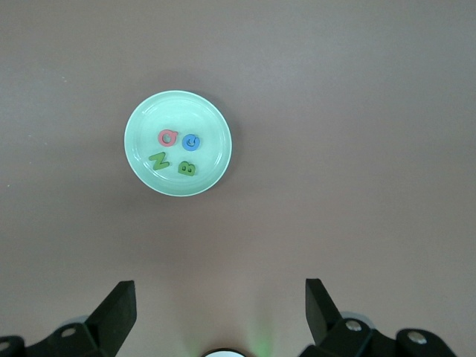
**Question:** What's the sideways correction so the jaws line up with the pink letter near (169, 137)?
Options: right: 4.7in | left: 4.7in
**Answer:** left: 4.7in

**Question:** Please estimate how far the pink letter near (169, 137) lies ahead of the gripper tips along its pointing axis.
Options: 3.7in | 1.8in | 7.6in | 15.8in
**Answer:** 15.8in

